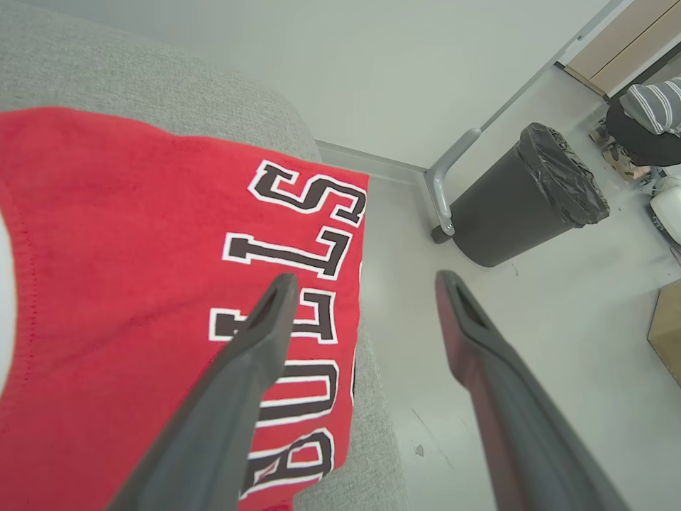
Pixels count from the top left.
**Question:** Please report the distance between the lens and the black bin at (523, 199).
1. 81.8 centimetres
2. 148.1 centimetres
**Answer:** 1

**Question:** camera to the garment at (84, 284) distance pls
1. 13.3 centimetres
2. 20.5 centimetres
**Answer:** 1

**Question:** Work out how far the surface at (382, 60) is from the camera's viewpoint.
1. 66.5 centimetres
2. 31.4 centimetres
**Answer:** 1

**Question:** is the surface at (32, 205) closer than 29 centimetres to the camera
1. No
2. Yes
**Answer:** 2

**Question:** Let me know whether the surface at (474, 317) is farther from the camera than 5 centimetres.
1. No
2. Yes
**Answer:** 2

